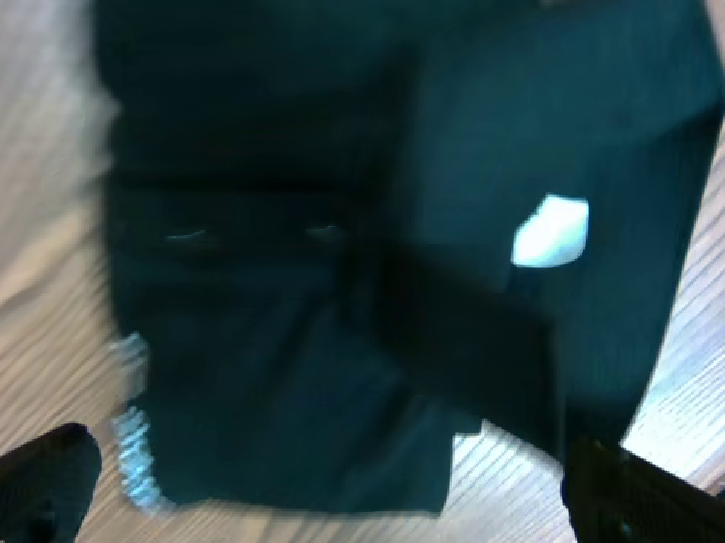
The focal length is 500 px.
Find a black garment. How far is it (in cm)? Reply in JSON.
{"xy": [348, 134], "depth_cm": 19.8}
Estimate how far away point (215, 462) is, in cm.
24.4
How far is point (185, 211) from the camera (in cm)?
20.2
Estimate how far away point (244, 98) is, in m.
0.190
